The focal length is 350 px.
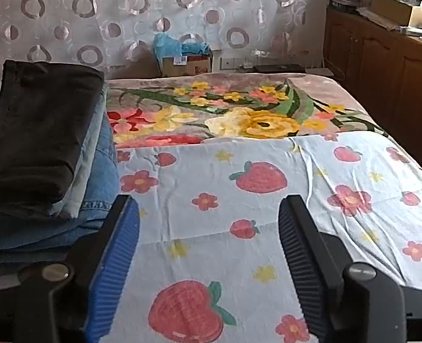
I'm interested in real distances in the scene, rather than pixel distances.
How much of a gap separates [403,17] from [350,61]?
0.504m

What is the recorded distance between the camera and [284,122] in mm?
1221

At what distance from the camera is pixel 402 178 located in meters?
0.505

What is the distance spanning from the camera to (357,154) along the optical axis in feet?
1.855

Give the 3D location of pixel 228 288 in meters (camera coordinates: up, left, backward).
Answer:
(-0.123, -0.018, -0.356)

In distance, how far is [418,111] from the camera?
150.3 centimetres

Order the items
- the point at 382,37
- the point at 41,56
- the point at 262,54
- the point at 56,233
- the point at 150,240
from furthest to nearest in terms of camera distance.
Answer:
the point at 262,54, the point at 41,56, the point at 382,37, the point at 150,240, the point at 56,233

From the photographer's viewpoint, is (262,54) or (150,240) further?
(262,54)

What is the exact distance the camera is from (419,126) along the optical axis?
1.515 m

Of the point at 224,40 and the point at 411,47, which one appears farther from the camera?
the point at 224,40

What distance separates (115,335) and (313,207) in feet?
0.974

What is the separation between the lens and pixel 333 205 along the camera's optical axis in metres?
0.465

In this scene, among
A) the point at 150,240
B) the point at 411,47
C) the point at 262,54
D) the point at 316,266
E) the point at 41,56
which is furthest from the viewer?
the point at 262,54

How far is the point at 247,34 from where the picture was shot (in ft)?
6.803

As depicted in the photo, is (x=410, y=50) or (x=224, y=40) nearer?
(x=410, y=50)

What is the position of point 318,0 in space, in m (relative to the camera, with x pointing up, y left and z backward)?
(1.098, -0.715, -2.045)

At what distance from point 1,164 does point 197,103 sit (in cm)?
108.2

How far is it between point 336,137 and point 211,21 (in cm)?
165.8

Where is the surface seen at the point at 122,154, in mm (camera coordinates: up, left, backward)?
(26, 141, -554)

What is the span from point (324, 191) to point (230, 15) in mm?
1802

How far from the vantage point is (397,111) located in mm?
1657

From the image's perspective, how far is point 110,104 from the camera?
131.5cm

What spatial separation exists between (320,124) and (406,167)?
705 millimetres
